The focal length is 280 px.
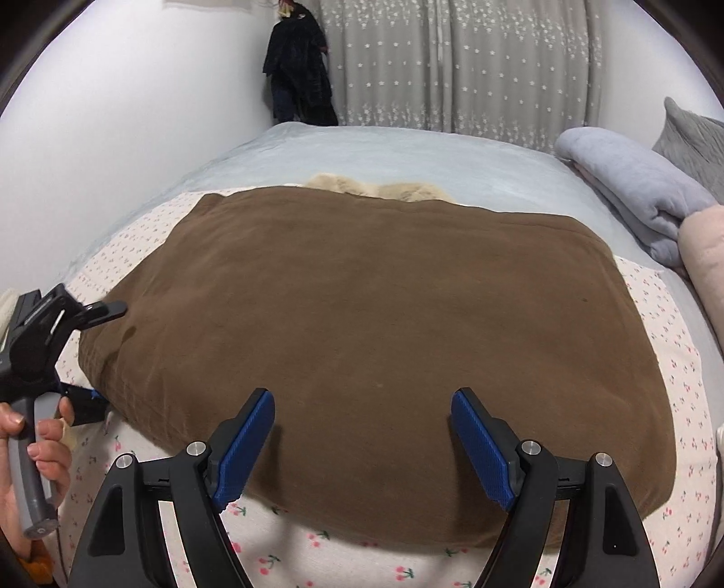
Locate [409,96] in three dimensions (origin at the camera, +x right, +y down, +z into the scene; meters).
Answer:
(0.329, -1.601, 1.547)

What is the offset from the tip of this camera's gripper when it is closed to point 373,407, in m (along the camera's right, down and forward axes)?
(0.004, 0.010, 0.005)

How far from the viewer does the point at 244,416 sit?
3.55 inches

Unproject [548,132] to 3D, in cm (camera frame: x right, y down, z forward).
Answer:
(137.8, -137.5, 139.6)

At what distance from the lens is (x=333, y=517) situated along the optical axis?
4.23 inches

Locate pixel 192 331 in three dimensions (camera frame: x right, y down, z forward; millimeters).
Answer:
(-125, 12, 175)

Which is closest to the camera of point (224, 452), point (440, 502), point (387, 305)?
point (224, 452)

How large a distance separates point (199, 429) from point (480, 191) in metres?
0.63

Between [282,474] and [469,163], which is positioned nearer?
[282,474]

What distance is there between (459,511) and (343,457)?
62mm

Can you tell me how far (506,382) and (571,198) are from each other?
0.73 meters

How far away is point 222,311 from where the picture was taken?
187 mm

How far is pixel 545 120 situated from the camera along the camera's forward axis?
52.71 inches

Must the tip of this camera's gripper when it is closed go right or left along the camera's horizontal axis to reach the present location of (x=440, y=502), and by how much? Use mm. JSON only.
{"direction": "right", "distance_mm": 34}

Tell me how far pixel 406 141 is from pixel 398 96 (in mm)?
1199

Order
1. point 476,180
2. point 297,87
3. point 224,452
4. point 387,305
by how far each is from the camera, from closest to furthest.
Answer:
point 224,452 < point 387,305 < point 476,180 < point 297,87

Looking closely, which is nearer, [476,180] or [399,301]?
[399,301]

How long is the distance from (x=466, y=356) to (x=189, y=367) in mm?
173

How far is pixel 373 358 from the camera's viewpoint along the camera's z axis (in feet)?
0.51

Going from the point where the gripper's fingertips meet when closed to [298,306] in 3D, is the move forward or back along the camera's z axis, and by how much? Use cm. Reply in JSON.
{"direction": "forward", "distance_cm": 5.9}

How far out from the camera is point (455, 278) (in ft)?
0.64

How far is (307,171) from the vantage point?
64.0cm

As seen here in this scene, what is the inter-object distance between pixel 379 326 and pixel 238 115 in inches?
84.00

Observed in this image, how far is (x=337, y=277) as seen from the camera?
20.7cm

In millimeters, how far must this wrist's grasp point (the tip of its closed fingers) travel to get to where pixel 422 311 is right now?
71

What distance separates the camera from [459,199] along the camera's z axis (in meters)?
0.50

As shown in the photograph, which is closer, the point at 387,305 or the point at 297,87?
the point at 387,305
